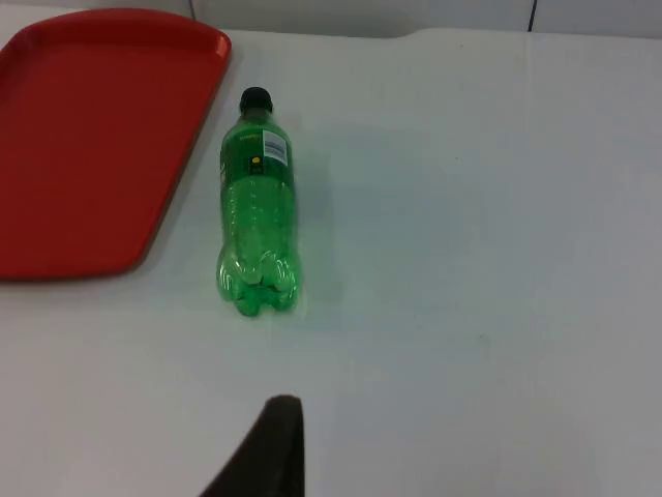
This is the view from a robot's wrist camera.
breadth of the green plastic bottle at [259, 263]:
0.058m
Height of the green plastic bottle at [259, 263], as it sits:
0.061m
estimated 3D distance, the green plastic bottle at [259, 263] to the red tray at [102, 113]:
0.296m
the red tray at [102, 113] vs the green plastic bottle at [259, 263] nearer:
the green plastic bottle
